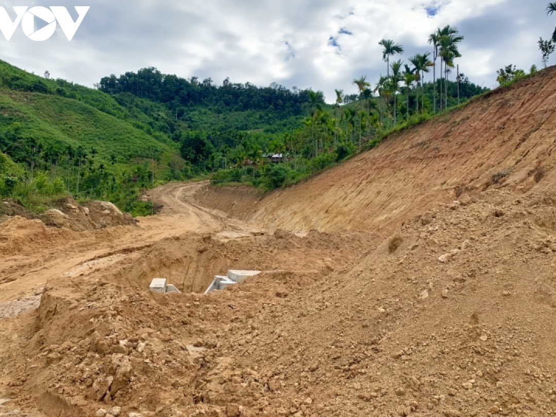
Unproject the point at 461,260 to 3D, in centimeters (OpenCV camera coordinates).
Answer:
(235, 67, 507)

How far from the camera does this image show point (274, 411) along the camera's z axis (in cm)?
378

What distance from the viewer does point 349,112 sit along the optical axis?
37.6 metres

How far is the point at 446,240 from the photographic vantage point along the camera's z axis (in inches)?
229

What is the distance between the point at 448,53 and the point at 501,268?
26.4m

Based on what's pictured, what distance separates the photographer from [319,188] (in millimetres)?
25517

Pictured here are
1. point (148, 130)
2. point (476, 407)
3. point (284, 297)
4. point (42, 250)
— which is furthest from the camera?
point (148, 130)

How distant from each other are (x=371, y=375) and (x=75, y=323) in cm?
440

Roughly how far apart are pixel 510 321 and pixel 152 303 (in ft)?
17.2

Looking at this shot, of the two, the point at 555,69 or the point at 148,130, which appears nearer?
the point at 555,69

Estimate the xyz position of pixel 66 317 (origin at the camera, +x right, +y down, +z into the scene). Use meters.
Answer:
(-3.27, 1.68, 6.05)

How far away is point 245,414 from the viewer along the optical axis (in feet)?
12.2

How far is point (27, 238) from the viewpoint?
14468 millimetres

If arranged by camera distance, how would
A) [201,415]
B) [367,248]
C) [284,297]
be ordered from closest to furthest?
[201,415] → [284,297] → [367,248]

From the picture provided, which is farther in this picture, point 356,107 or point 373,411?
point 356,107

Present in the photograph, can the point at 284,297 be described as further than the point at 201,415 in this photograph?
Yes

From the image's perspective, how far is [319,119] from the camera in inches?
1491

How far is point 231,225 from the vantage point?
24.7 meters

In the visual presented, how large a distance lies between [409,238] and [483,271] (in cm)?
188

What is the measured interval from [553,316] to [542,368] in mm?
665

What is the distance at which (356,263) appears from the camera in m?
7.78

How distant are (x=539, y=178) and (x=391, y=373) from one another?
1180 cm

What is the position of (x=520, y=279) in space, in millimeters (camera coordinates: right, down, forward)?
(2651, 780, 4320)
